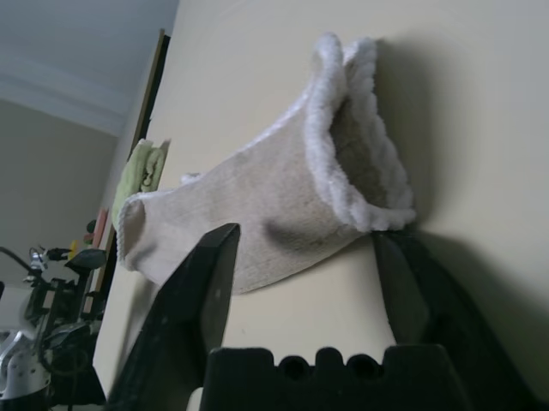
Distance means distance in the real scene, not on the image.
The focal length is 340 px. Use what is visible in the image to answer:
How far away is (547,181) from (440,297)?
0.159 feet

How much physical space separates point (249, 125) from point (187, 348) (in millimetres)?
233

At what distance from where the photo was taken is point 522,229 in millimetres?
95

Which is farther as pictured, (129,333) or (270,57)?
(129,333)

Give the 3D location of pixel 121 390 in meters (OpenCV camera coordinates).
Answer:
(-0.028, 0.034, 0.063)

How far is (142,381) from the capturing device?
0.211 feet

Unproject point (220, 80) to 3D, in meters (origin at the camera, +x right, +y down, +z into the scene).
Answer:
(-0.059, -0.154, 0.404)

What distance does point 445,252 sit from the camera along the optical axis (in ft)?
0.371

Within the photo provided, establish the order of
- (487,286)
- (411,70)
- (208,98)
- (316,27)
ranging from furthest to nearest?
(208,98) → (316,27) → (411,70) → (487,286)

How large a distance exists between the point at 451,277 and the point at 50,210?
2.631 metres

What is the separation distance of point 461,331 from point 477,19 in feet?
0.389

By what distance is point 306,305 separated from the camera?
164mm

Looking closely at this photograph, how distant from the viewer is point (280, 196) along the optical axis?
15.3 centimetres

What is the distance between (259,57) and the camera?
1.027 feet

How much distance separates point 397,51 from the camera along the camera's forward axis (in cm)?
15.8

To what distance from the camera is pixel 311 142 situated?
0.123m

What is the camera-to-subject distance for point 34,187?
7.242 ft

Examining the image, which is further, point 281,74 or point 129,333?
point 129,333

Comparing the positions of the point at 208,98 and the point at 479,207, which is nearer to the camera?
the point at 479,207

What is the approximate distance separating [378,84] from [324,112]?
57mm

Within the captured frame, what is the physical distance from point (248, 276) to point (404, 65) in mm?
127

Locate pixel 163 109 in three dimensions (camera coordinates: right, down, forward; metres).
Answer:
(-0.236, -0.220, 0.742)

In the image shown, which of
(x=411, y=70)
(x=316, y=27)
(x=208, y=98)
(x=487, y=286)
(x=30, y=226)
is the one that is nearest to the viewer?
(x=487, y=286)
